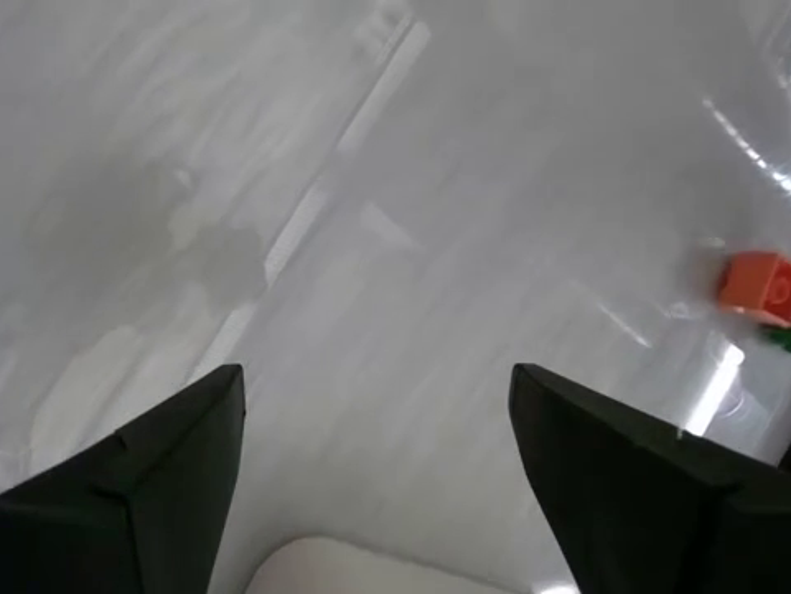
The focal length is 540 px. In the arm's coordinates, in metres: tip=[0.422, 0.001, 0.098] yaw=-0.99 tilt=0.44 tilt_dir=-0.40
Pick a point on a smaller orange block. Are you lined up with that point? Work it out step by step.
Smaller orange block: at (763, 282)
Where the gripper would land: (255, 317)
Offset right in the picture ≈ 0.264 m
Offset up in the picture ≈ 0.007 m
Picture right, in the arm's axes = (cos(yaw), sin(yaw)) = (cos(-0.99), sin(-0.99)) = (0.549, -0.836)
Picture up, in the arm's axes = (-sin(yaw), cos(yaw)) = (0.836, 0.549)
Move = offset right * picture right + offset up * picture up = 0.264 * (0.549, -0.836) + 0.007 * (0.836, 0.549) = (0.151, -0.217) m
Target = tip + move = (0.422, 0.001) + (0.151, -0.217) = (0.573, -0.216) m
Distance to move = sqrt(0.151^2 + (-0.217)^2) = 0.264 m
Lined up (within 0.02 m)? 0.264 >= 0.02, so no
